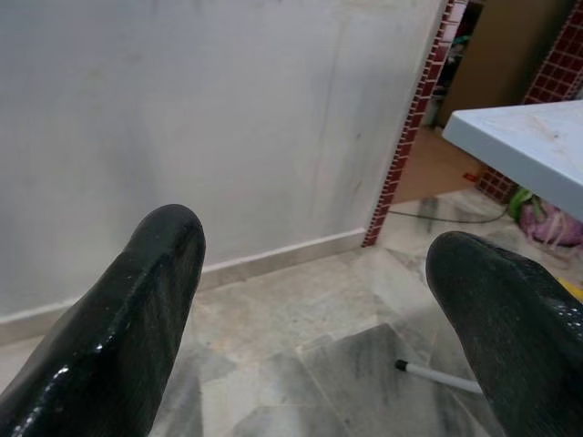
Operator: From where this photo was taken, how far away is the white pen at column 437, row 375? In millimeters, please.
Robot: 976 mm.
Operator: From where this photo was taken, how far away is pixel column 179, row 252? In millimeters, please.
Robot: 83 mm.
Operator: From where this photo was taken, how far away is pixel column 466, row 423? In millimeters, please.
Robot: 950 mm.
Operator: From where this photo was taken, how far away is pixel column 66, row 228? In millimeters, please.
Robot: 851 mm.
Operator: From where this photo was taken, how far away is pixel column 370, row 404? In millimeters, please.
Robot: 955 mm.
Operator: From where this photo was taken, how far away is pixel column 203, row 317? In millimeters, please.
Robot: 1087 mm.
